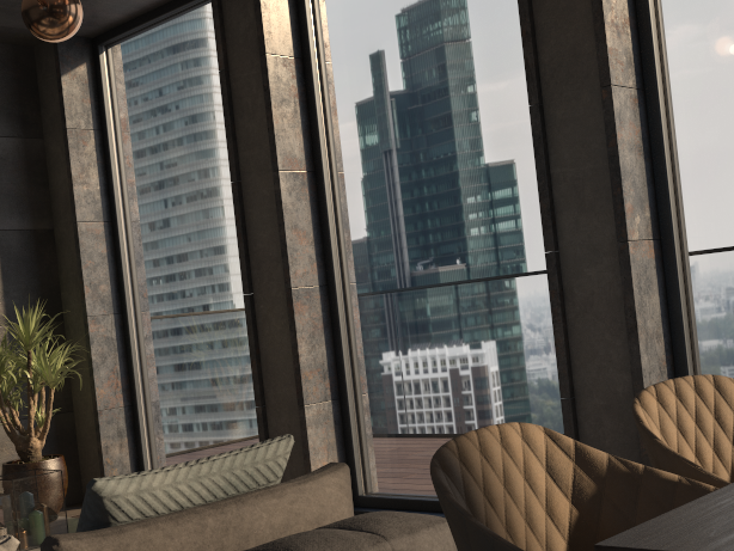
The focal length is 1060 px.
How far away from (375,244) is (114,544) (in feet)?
11.4

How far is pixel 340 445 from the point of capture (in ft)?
18.0

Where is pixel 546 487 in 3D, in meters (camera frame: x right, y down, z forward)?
(0.30, 0.35, 1.73)

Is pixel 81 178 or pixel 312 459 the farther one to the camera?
pixel 81 178

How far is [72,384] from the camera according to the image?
6887mm

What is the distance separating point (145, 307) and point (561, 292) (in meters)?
3.30

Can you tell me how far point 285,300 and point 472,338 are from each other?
1.05m

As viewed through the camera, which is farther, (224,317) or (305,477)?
(224,317)

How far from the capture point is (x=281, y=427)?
551 cm

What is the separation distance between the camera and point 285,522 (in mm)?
2255

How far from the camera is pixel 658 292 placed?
420 cm

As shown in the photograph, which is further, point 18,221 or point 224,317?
point 18,221

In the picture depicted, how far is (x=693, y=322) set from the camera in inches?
166

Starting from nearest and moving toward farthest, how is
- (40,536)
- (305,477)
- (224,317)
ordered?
(305,477), (40,536), (224,317)

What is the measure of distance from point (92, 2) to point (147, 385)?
93.3 inches

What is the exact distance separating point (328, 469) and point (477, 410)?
2.61m

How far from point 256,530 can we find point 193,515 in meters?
0.15

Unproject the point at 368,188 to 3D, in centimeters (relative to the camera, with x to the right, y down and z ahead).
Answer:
(1, -44, 537)

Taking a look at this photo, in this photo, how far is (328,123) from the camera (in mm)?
5545

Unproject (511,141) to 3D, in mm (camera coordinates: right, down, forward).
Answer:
(646, -599, 4767)

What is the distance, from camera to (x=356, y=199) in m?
5.43

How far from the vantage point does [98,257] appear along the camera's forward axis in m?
6.77

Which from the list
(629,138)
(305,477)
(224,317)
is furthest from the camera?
(224,317)
